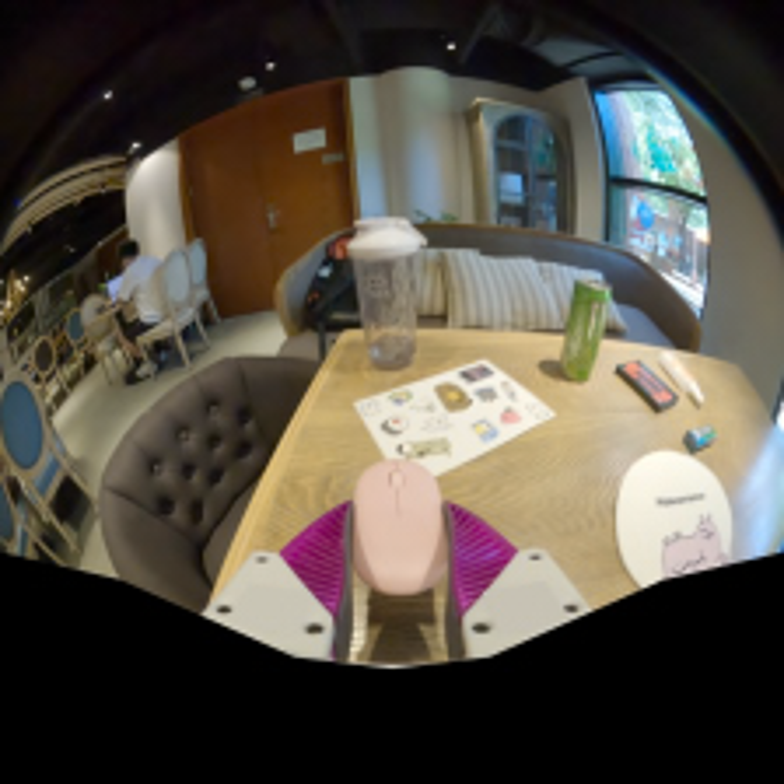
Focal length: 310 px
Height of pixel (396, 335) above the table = 6 cm
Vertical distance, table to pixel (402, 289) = 12 cm
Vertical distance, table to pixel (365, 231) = 21 cm
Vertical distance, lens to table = 25 cm
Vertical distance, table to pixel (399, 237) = 19 cm
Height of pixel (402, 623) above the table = 0 cm
